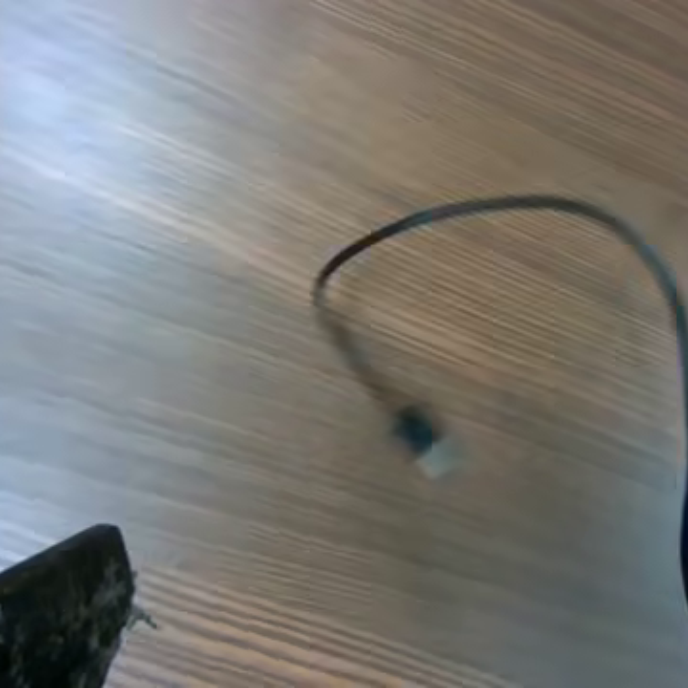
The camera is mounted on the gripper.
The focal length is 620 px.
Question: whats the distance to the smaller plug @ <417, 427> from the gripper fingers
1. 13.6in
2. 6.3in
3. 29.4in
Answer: 2

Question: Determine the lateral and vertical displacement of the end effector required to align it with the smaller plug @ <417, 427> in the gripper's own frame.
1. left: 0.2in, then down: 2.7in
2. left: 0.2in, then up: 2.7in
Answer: 1

